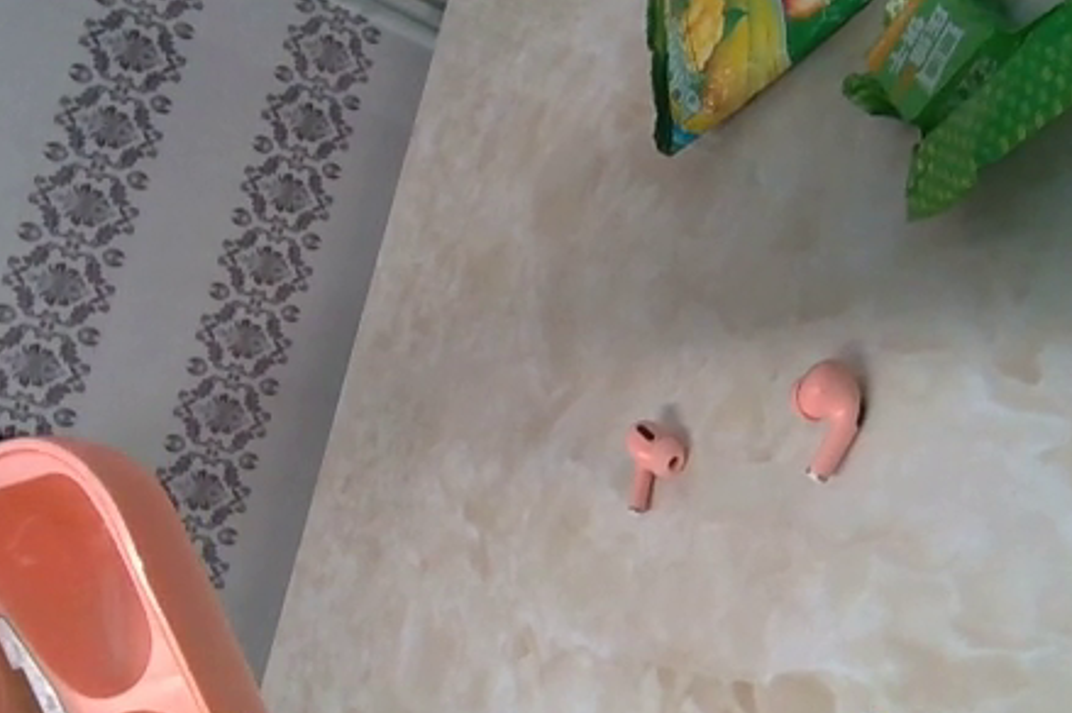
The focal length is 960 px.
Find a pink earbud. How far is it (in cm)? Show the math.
Position in the image: (826, 394)
Edge pixels: (819, 364), (841, 462)
Size in pixels = √((841 − 819)² + (462 − 364)²) = 100 px
Actual size ≈ 2.7 cm
Distance = focal length × actual size ÷ size in pixels = 960 × 2.7 ÷ 100 = 25.9 cm
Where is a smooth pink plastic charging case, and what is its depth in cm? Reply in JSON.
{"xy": [64, 550], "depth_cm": 10.6}
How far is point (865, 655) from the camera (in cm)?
23.7
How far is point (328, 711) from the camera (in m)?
0.559
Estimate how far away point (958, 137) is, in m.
0.227
